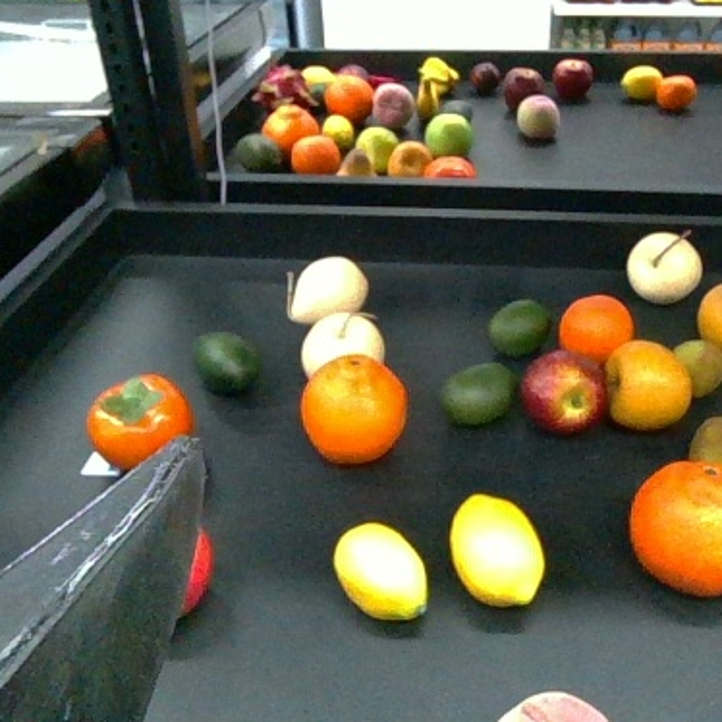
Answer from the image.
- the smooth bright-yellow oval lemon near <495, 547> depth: 22.8 in
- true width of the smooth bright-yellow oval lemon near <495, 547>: 2.8 in
